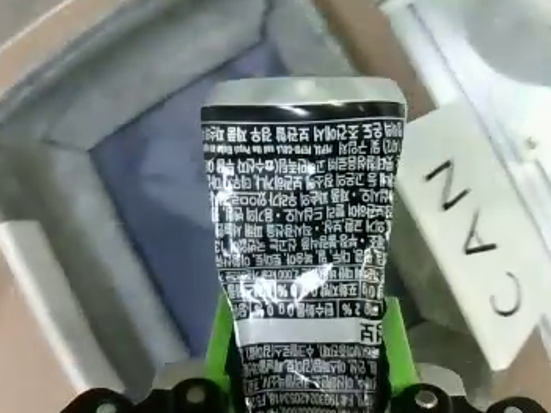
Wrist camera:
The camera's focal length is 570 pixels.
(1) Checking: how far is the black can seen at [302, 201] from my camera right now?
Solution: 0.114 m
(2) What is the range offset of the spot at pixel [22, 314] behind the spot at pixel [248, 281]?
Solution: 0.264 m
(3) If I'm looking through this camera, how far away is the spot at pixel [253, 236]?
Solution: 0.118 m
(4) For this photo, is the spot at pixel [311, 296] or the basket seen at [54, 148] closer to the camera?
Solution: the spot at pixel [311, 296]
(5) Could you work out the distance between the basket seen at [54, 148] and the spot at pixel [253, 236]?
Solution: 0.295 m
(6) Depth reading at the spot at pixel [131, 270]?
Solution: 0.383 m
(7) I want the one farther from the camera, the spot at pixel [427, 380] or the spot at pixel [146, 308].
Solution: the spot at pixel [146, 308]
